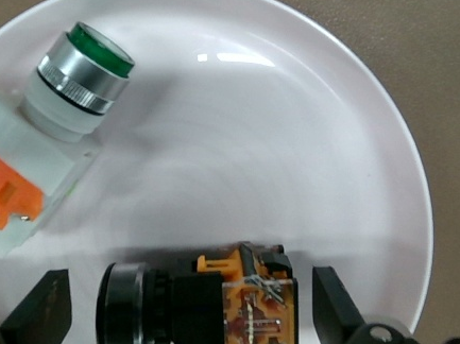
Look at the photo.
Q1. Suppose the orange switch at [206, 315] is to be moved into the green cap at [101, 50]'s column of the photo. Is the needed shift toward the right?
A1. no

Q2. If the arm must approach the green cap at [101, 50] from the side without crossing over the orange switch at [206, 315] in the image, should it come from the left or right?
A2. left

